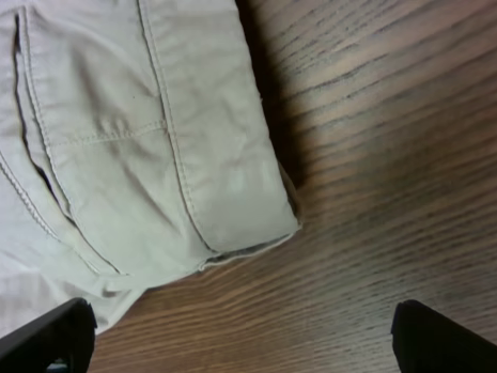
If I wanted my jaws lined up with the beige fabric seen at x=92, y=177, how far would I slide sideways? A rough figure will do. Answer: Looks like 0.08m left.
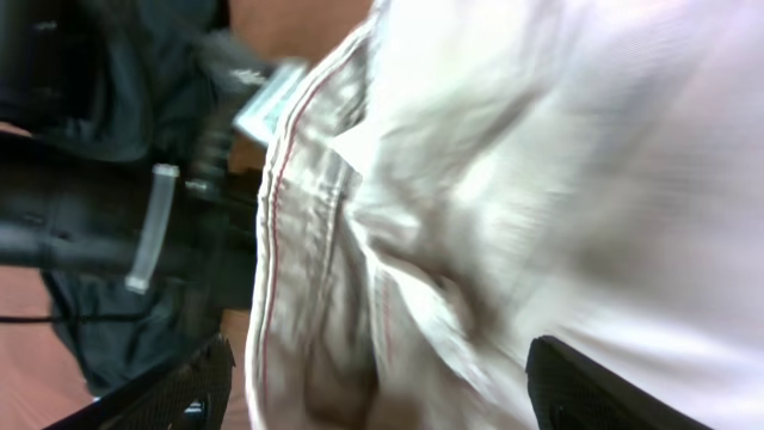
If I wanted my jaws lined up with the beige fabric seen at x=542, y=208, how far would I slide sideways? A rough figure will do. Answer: Looks like 0.10m right.
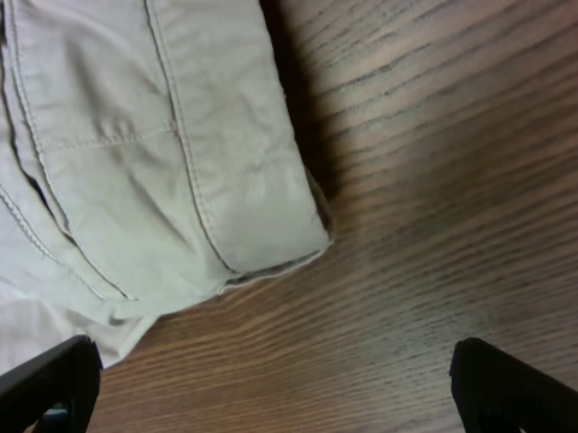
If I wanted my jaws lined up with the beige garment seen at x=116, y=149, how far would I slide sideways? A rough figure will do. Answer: Looks like 0.07m left.
